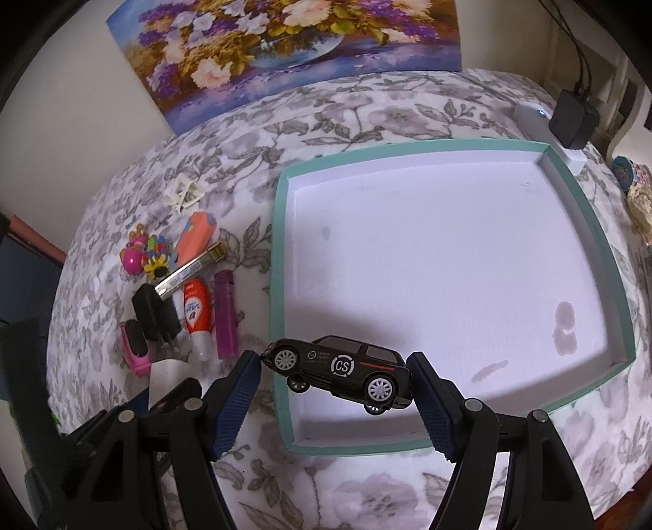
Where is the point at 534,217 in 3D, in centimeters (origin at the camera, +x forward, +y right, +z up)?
(16.7, 18.8, 6.4)

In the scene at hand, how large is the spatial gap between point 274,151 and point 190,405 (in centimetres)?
28.8

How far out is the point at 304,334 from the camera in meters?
0.185

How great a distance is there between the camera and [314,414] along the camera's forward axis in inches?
6.43

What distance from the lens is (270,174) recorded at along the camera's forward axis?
26.0 centimetres

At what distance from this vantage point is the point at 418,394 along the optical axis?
0.092m

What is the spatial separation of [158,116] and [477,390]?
0.751 m

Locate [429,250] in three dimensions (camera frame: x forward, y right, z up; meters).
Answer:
(0.183, 0.077, 0.028)

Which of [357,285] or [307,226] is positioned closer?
[357,285]

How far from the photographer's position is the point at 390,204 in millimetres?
205

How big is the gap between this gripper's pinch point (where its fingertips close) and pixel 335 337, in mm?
19

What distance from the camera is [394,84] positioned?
28.1cm

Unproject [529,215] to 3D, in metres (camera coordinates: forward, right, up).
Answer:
(0.169, 0.183, 0.065)

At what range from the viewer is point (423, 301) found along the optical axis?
6.75 inches

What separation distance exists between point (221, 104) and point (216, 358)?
0.462 m

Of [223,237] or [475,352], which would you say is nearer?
[475,352]

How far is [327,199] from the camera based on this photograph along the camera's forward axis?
0.223 m

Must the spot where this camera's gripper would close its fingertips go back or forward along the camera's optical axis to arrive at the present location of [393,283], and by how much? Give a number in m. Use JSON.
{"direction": "forward", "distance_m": 0.053}

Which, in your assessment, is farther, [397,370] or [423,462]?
[423,462]

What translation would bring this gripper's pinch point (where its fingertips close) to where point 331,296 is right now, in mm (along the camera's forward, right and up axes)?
(61, 0, 30)

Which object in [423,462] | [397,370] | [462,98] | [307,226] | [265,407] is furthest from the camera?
[462,98]

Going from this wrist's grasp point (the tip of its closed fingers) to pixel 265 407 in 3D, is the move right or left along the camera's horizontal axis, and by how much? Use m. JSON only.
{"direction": "left", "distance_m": 0.052}

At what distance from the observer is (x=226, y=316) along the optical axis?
20.1cm

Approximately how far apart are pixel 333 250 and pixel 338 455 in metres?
0.152

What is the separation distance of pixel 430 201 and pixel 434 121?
13.7 centimetres

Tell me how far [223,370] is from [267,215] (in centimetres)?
15.4

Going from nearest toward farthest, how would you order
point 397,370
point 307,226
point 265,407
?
point 397,370, point 265,407, point 307,226
